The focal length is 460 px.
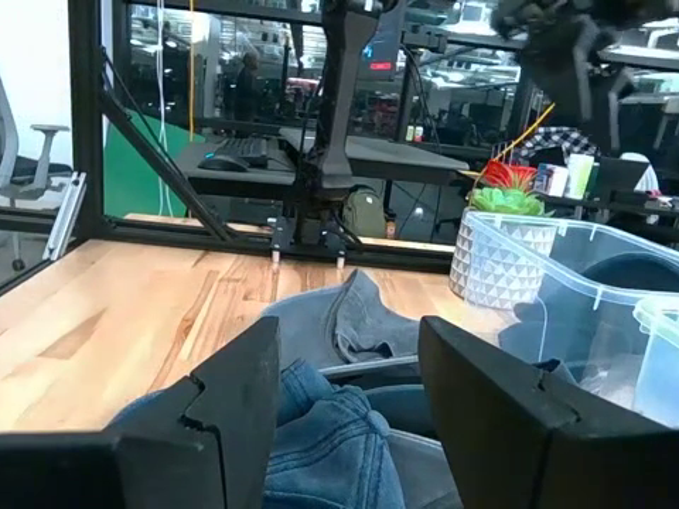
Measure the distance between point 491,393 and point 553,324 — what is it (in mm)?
356

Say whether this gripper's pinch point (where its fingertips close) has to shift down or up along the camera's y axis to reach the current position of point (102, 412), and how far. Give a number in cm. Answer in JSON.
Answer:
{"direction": "down", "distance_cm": 10.9}

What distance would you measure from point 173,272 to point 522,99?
353.8cm

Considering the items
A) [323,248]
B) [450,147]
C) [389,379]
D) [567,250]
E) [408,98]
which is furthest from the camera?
[450,147]

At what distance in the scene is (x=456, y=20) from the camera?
356.1 centimetres

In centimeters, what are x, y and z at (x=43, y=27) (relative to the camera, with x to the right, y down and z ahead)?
(-188.7, -144.5, 277.3)

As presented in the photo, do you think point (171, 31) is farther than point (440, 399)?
Yes

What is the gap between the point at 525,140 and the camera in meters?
3.067

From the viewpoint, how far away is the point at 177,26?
338.5 cm

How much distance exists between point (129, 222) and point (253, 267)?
25.9 centimetres

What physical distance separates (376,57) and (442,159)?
0.340 m

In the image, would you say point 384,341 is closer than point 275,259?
Yes

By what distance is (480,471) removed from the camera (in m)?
0.078

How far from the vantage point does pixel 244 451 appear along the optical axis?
0.229 ft

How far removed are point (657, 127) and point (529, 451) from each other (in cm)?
449.7

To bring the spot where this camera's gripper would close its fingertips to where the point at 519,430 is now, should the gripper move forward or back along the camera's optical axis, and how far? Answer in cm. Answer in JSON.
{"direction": "back", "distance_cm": 4.3}

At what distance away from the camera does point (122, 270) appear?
2.058 ft

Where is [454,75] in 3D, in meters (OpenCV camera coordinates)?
(0.914, -1.427, 3.685)

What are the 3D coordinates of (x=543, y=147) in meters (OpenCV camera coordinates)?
(1.343, -0.705, 3.078)

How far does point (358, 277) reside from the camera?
1.787ft

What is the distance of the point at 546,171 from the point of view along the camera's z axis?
2510 millimetres

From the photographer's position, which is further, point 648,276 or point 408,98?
point 408,98

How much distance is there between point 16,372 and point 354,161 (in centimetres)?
92.6

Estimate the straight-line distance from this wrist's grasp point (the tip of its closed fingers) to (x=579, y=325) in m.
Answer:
0.318

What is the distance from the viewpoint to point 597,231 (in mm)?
559

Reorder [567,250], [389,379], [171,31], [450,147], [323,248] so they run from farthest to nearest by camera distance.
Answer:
[450,147]
[171,31]
[323,248]
[567,250]
[389,379]

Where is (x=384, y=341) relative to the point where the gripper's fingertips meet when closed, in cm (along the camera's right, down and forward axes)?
(4.2, 7.4, 37.8)
